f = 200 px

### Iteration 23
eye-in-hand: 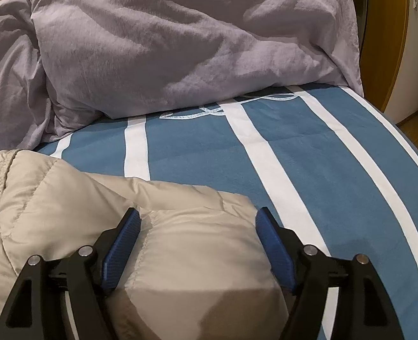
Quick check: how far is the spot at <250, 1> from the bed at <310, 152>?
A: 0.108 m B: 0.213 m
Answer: B
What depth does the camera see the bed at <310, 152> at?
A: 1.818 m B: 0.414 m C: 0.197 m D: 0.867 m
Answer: C

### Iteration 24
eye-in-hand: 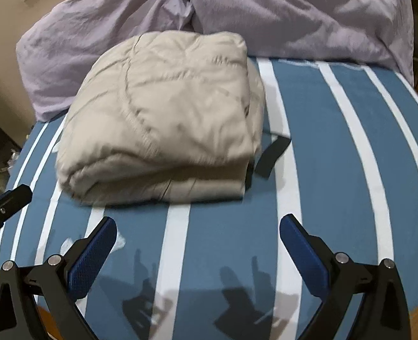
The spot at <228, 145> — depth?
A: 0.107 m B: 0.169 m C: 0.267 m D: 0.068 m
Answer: B
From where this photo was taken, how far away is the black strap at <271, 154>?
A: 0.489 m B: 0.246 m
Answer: B
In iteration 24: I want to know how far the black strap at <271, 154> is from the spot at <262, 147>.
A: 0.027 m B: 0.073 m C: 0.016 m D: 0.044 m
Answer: C
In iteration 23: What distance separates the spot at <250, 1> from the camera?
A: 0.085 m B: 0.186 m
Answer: B
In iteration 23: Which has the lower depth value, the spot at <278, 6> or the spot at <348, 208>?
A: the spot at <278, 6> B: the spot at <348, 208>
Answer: B
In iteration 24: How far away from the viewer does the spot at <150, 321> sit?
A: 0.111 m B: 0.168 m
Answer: B
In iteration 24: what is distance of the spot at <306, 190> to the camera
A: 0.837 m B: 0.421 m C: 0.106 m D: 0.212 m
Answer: D
